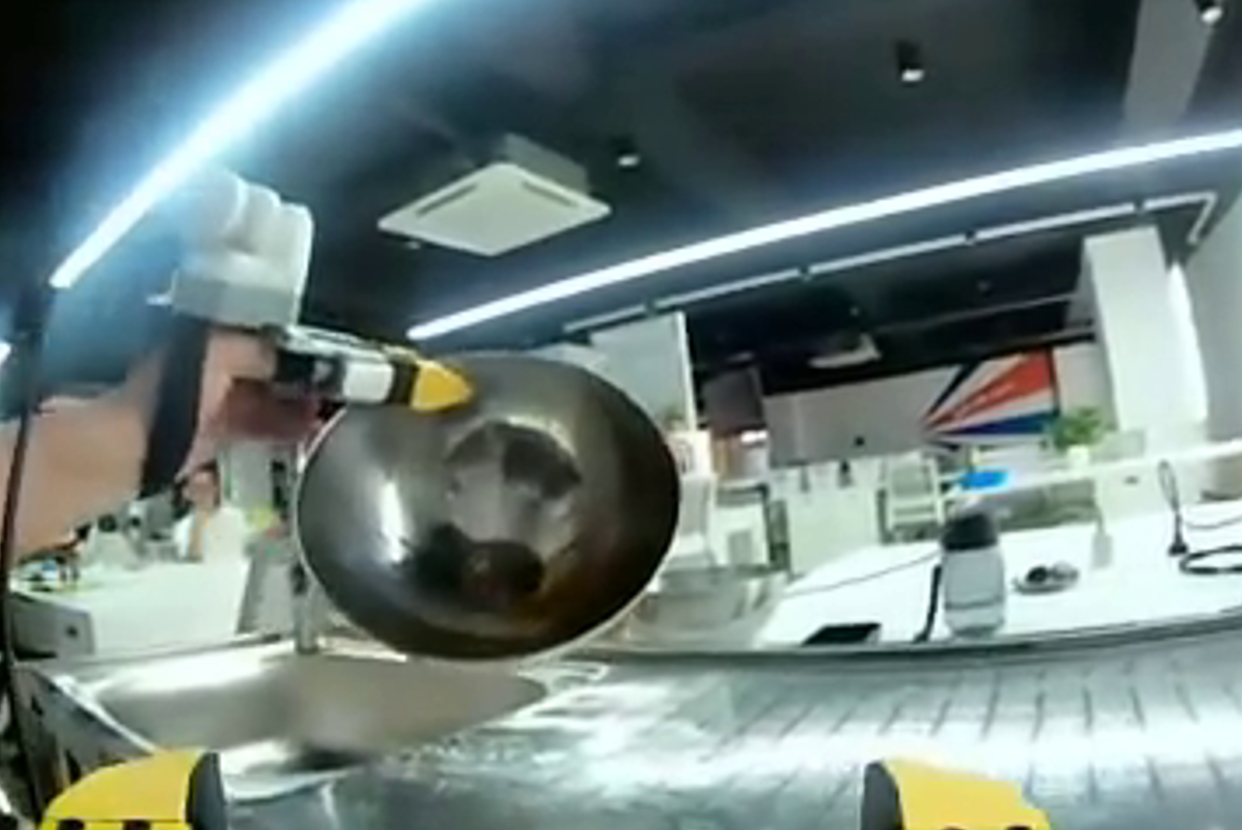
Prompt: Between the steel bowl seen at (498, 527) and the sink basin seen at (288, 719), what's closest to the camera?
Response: the steel bowl

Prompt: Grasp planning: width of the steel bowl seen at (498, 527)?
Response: 0.212 m

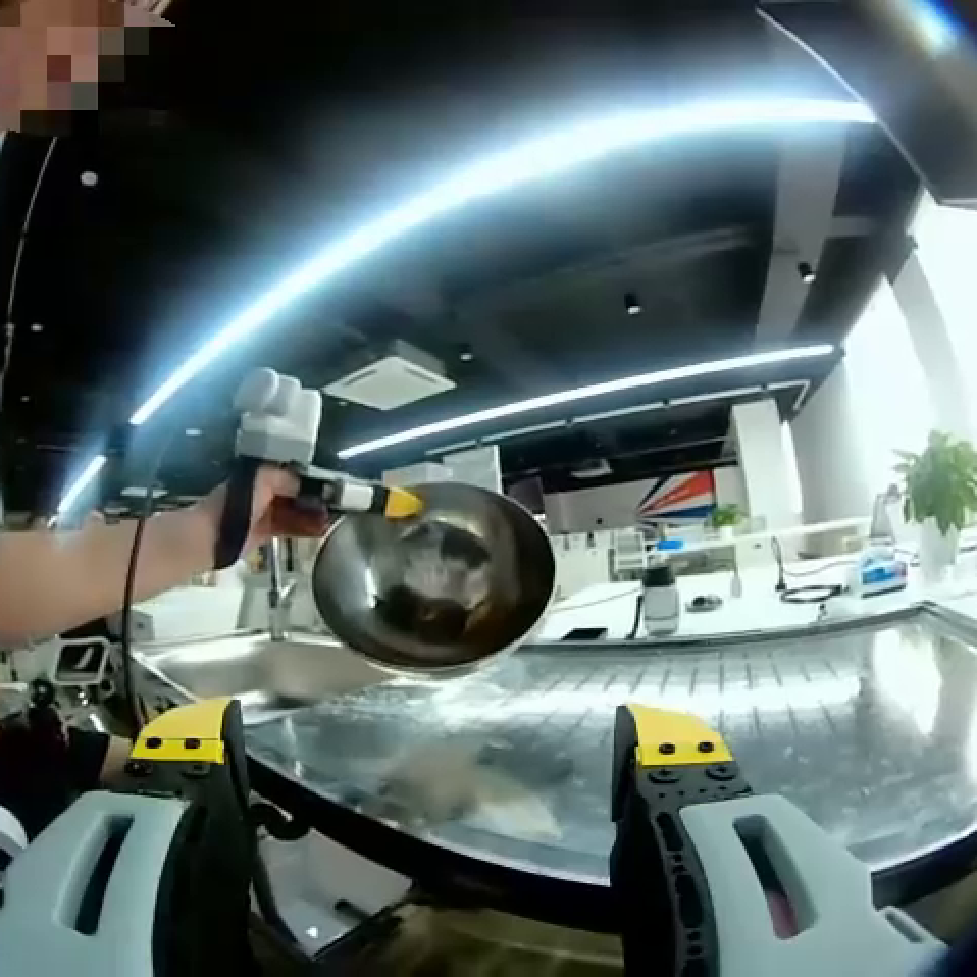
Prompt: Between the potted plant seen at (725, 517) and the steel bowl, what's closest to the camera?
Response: the steel bowl

